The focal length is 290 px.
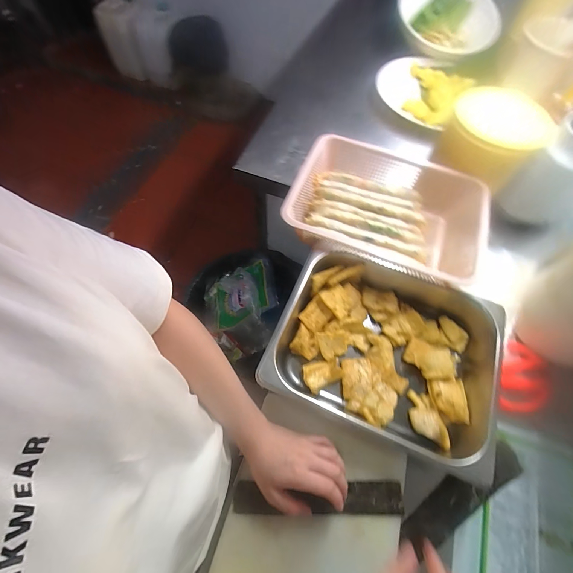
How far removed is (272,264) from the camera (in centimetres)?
101.1

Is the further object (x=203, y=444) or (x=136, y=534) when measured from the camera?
(x=203, y=444)

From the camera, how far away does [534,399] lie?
0.455m

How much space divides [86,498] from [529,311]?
601 millimetres

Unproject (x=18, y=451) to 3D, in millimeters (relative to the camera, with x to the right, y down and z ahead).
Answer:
(-138, 85, 148)

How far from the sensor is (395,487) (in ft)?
1.251

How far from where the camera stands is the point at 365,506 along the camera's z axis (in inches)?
14.72

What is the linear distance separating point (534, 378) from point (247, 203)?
1568mm

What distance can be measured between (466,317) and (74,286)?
1.708ft

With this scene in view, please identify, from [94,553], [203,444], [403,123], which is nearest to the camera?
[94,553]

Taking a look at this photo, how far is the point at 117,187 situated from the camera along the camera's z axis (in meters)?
1.730

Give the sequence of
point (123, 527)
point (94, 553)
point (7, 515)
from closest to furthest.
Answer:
1. point (7, 515)
2. point (94, 553)
3. point (123, 527)

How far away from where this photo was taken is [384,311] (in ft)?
1.637

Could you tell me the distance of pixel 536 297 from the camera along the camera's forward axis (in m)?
0.456

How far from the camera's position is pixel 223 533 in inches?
13.94

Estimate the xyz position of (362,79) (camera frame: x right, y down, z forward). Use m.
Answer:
(0.216, -0.589, 0.817)

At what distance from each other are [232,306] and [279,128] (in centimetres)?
54.3

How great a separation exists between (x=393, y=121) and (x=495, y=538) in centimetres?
88.4

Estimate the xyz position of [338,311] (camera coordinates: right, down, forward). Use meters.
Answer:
(0.084, 0.041, 0.466)

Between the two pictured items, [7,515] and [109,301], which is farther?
[109,301]

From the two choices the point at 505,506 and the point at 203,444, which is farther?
the point at 505,506

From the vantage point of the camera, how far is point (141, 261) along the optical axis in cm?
31.6

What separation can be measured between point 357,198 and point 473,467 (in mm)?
444
